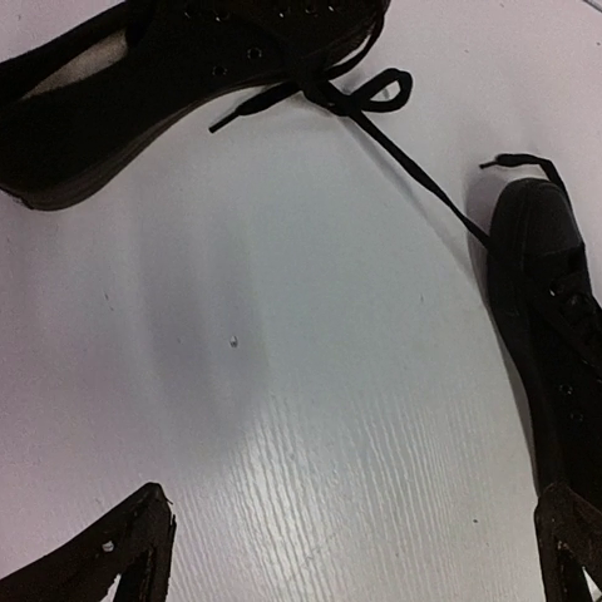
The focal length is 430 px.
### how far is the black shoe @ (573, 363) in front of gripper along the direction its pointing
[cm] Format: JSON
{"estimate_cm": 13.8}

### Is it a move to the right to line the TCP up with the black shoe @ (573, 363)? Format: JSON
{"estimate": true}

